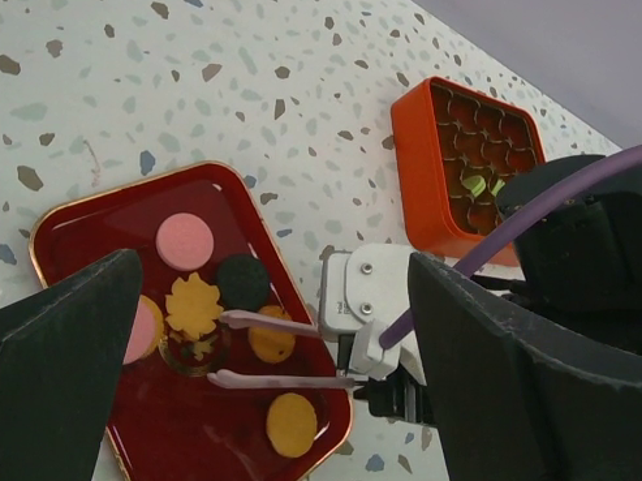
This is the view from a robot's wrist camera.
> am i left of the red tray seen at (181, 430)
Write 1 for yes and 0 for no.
0
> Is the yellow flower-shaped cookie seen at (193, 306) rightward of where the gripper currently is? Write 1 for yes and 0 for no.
0
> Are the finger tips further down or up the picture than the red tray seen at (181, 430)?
up
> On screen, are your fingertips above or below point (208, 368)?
above
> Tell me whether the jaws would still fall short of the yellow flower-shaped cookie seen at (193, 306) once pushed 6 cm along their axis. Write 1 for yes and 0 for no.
1
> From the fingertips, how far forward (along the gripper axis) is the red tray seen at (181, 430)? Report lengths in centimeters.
roughly 2.0 cm
